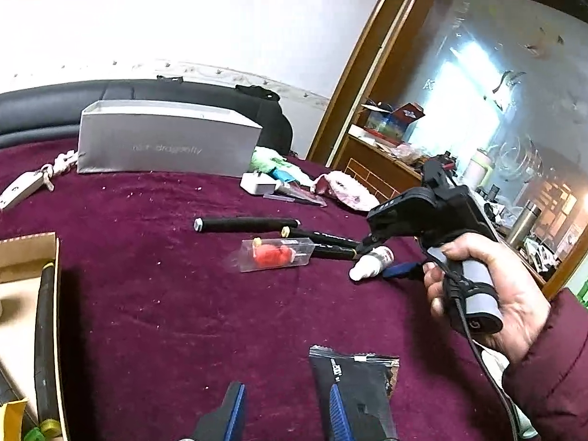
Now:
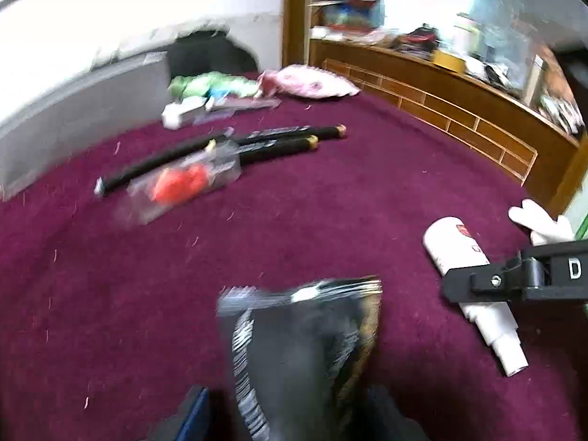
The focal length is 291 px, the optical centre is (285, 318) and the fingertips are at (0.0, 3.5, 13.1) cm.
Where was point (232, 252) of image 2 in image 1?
[307, 321]
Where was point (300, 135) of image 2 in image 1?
[348, 246]
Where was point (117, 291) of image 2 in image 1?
[222, 318]
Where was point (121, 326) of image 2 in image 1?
[226, 345]
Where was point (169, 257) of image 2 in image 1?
[262, 308]
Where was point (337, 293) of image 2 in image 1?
[377, 361]
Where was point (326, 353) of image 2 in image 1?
[372, 396]
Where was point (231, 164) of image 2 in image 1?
[306, 254]
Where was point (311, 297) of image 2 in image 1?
[363, 360]
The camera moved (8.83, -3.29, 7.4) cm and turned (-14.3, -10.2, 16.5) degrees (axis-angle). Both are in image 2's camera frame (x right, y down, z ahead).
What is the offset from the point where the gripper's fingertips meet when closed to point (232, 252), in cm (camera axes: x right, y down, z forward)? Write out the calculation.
Same point in image 1: (307, 321)
Lens distortion: small
Without the rotation = (307, 321) rotated by (14.3, 10.2, -16.5) degrees = (351, 232)
Disparity in x = 351 - 232 = 119 px
Pixels from centre = 351 - 285 = 66 px
Depth = (focal length × move right - pixels from centre × move ahead) / disparity = (291 × 8.83 - 66 × 7.4) / 119 = (2569.53 - 488.4) / 119 = 2081.13 / 119 = 17.5 cm
Right of the camera = (x - centre x) × depth / focal length = (232 - 285) × 17.5 / 291 = -3.2 cm
Down from the camera = (y - centre y) × depth / focal length = (252 - 318) × 17.5 / 291 = -4.0 cm
From the fingertips = (right, down, depth) - fingertips = (-3.2, -4.0, 17.5) - (0.0, 3.5, 13.1) = (-3.2, -7.5, 4.4) cm
If I closed now, would that point be between the fingertips? no
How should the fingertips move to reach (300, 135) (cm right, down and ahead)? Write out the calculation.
Same point in image 1: (348, 246)
Lens distortion: large, but it has little effect on this depth
Without the rotation = (348, 246) rotated by (14.3, 10.2, -16.5) degrees = (376, 130)
Disparity in x = 376 - 300 = 76 px
Pixels from centre = 376 - 285 = 91 px
Depth = (focal length × move right - pixels from centre × move ahead) / disparity = (291 × 8.83 - 91 × 7.4) / 76 = (2569.53 - 673.4) / 76 = 1896.13 / 76 = 24.9 cm
Right of the camera ≈ 1.5 cm
Down from the camera ≈ -18.2 cm
From the fingertips = (right, down, depth) - fingertips = (1.5, -18.2, 24.9) - (0.0, 3.5, 13.1) = (1.5, -21.7, 11.8) cm
If I closed now, would that point be between the fingertips? no
